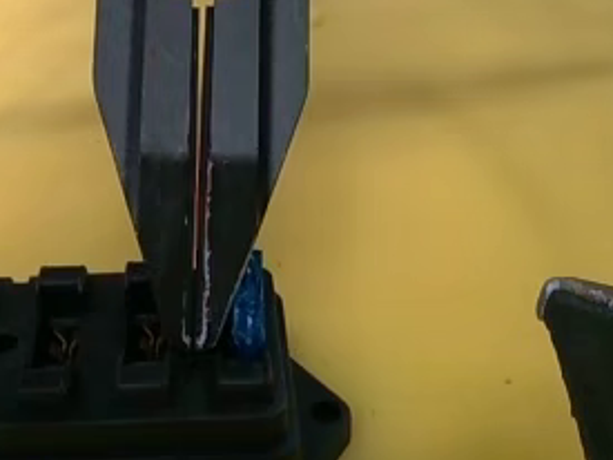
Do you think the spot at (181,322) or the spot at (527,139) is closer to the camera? the spot at (181,322)
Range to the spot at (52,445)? 123mm
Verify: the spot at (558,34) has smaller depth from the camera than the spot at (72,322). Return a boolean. false
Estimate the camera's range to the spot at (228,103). 129mm
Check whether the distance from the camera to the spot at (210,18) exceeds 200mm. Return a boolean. false
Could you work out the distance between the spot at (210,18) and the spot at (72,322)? 52mm
